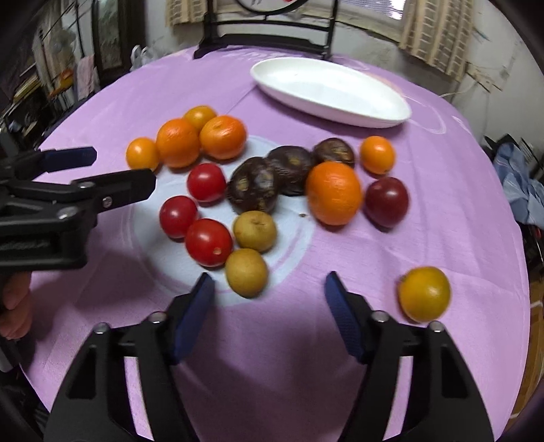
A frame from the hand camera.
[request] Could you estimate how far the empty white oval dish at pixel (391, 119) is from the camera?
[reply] approx. 195 mm
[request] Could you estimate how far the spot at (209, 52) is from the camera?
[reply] approx. 447 mm
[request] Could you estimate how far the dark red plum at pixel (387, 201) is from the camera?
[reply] approx. 134 mm
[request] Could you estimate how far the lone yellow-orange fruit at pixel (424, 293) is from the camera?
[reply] approx. 99 mm
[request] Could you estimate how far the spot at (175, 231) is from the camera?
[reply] approx. 128 mm
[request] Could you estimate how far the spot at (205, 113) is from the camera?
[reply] approx. 182 mm
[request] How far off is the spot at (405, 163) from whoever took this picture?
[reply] approx. 206 mm
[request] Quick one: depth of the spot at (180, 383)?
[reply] approx. 88 mm
